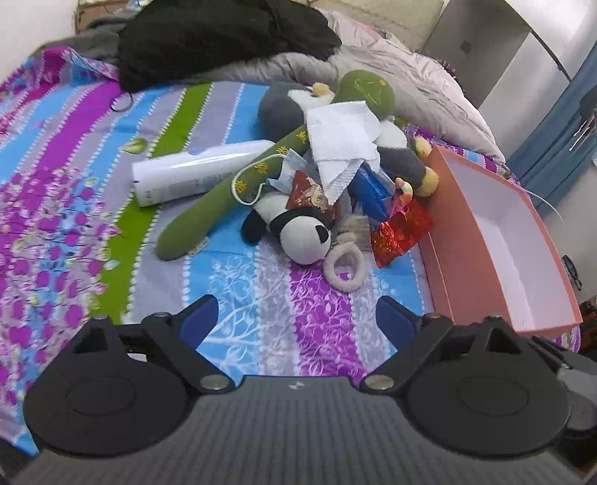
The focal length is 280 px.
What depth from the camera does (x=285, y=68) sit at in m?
0.528

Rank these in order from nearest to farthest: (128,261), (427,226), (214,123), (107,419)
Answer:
(107,419) < (128,261) < (427,226) < (214,123)

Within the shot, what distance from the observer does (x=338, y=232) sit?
35.8 centimetres

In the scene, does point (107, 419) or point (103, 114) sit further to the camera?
point (103, 114)

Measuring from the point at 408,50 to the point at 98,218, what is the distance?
1.386m

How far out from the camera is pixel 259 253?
1.102 ft

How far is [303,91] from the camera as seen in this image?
41.6 cm

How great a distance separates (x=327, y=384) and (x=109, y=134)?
48.2cm

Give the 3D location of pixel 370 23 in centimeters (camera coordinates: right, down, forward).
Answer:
(48.4, -141.9, 143.1)

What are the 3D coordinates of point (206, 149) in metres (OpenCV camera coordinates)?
(-0.122, -0.113, 0.344)

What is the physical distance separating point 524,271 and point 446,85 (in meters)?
0.957

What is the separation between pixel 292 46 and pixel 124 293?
610 millimetres

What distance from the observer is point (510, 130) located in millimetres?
1687

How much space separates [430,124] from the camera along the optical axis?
0.661 meters

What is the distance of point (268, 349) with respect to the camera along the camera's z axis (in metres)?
0.272

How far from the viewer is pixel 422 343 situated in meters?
0.077

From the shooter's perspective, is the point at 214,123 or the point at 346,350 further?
the point at 214,123

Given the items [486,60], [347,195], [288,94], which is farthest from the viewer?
[486,60]

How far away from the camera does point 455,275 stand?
0.342 meters

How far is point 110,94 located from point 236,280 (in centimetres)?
46.7

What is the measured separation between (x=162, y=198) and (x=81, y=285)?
0.151 meters

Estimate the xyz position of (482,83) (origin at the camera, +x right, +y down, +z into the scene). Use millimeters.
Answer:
(1348, -1112, 1488)

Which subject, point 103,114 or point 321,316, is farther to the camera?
point 103,114
